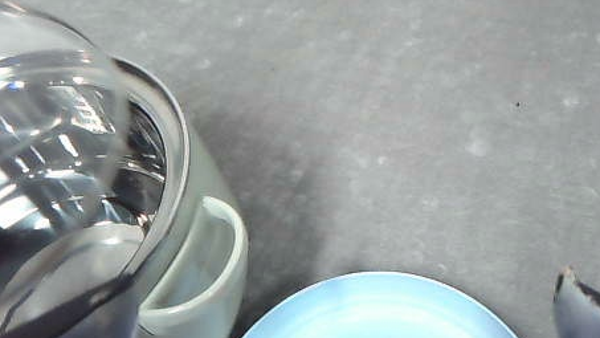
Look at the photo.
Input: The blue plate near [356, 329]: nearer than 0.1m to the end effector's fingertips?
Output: No.
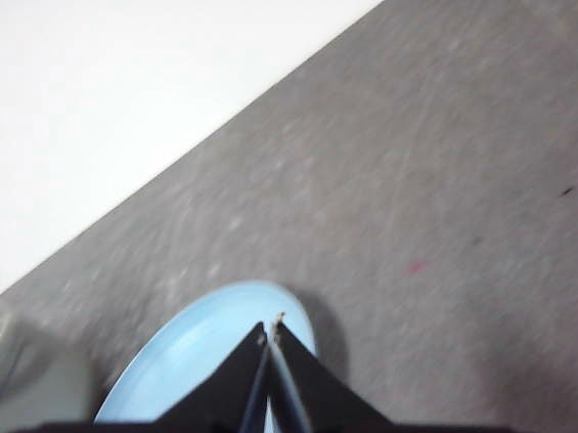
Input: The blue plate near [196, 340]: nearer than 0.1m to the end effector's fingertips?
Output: No.
